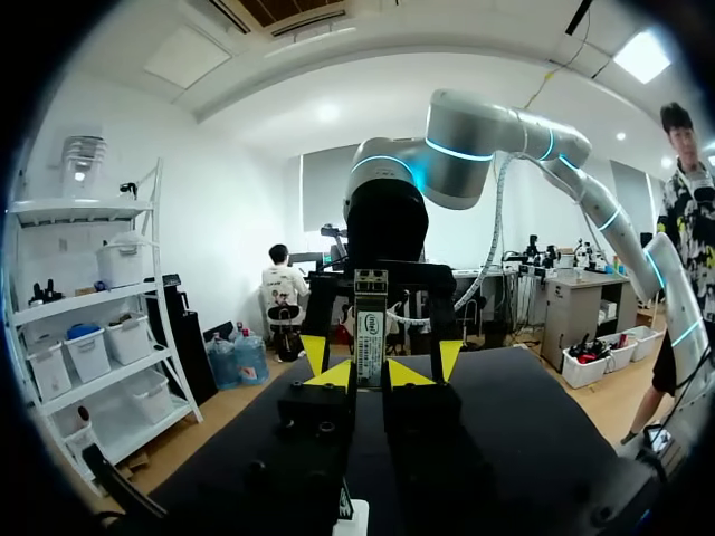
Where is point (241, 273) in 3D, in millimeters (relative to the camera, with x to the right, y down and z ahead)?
(-1442, 0, 2409)

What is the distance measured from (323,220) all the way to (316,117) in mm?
1431

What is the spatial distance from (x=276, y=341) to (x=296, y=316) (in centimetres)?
38.5

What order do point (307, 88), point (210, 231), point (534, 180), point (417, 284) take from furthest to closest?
1. point (534, 180)
2. point (210, 231)
3. point (307, 88)
4. point (417, 284)

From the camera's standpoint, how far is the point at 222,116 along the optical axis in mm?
1632

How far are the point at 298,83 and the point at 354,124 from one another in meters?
1.01

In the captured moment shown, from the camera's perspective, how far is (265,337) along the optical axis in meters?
2.71

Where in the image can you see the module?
(369,324)

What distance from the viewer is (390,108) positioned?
204.9 centimetres

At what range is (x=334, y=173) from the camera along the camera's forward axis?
10.023 feet

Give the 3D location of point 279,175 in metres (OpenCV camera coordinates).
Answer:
(-1.303, -1.432, 3.082)

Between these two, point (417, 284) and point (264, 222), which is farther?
point (264, 222)

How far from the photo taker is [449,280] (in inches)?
8.01

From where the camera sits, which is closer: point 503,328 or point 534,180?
point 503,328

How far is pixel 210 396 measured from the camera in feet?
4.57

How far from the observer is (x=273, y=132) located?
88.38 inches

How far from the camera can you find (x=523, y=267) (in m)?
2.08

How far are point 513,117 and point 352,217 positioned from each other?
27.9 cm
